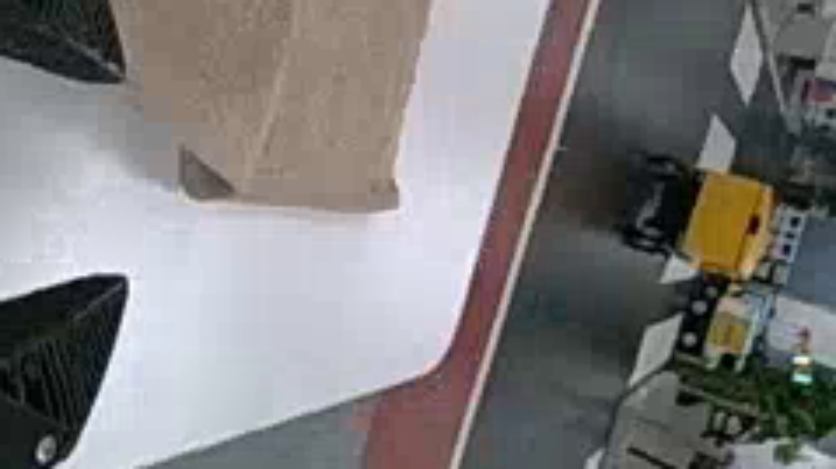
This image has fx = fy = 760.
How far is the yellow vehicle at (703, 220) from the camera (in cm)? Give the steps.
Real span ≈ 54.3 cm
Edges: (690, 258), (720, 172)
Apparent span = √((720 − 690)² + (258 − 172)²) = 91 px
Distance = focal length × real span ÷ apparent span = 760 × 54.3 ÷ 91 = 453.5 cm
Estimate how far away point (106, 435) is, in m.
0.323
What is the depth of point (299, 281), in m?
0.412
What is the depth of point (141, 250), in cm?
31.4
